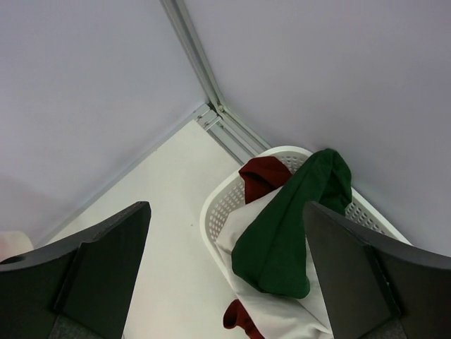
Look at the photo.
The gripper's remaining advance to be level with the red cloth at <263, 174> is 8.5 inches.
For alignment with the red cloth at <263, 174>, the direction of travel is right.
